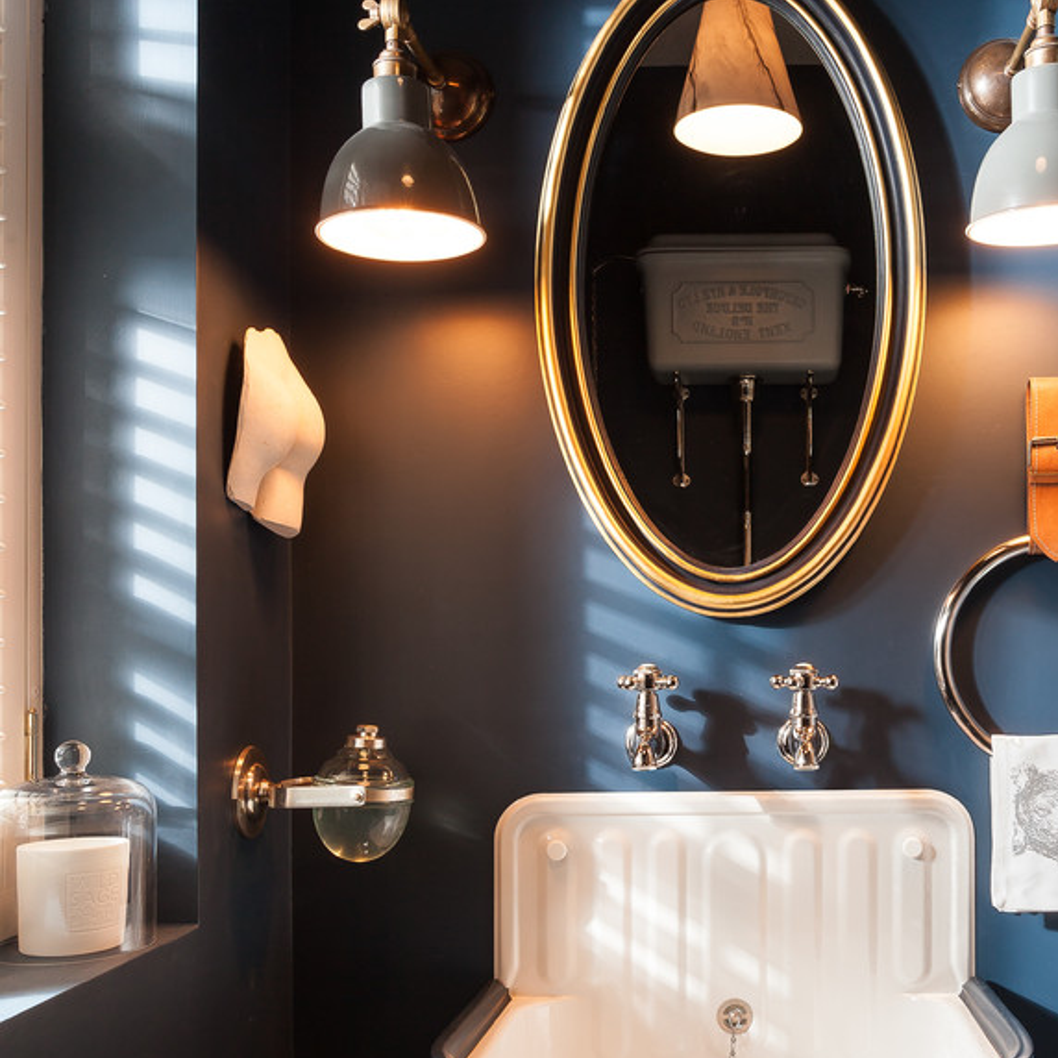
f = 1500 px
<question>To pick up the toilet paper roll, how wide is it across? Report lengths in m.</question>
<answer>0.10</answer>
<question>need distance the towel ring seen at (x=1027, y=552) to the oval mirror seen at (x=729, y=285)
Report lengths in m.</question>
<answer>0.39</answer>
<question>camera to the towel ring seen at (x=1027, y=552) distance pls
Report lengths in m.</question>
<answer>1.45</answer>
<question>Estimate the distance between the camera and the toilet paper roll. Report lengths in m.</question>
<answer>1.15</answer>
